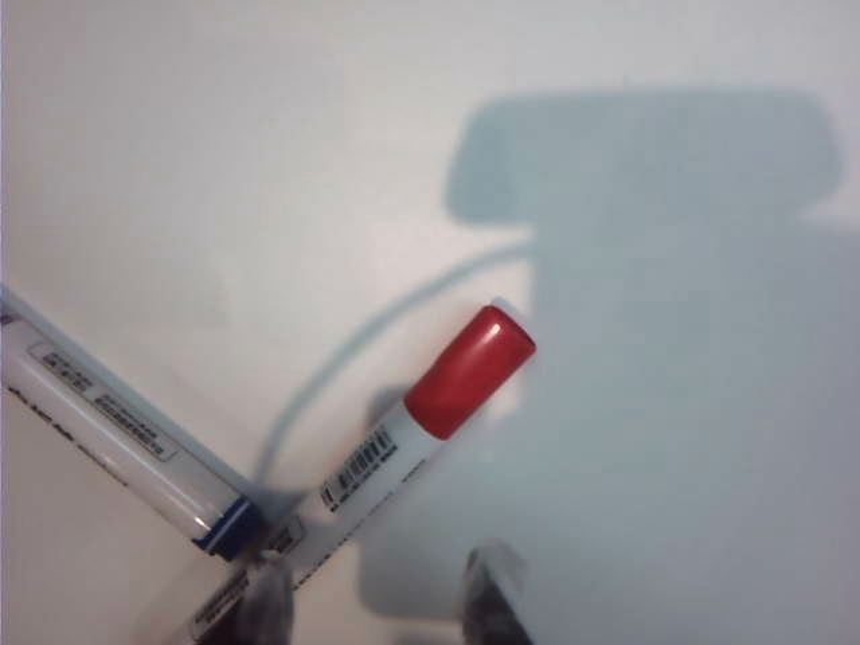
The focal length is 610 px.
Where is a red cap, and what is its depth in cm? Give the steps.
Location: (491, 346)
Edges: (417, 421), (515, 323)
Size in pixels = √((515 - 417)² + (421 - 323)²) = 139 px
True size ≈ 3.2 cm
Distance from the camera = focal length · true size / size in pixels = 610 · 3.2 / 139 = 14.0 cm
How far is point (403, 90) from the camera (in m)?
0.14
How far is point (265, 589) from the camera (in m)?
0.08
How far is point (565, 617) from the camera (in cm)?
15.9
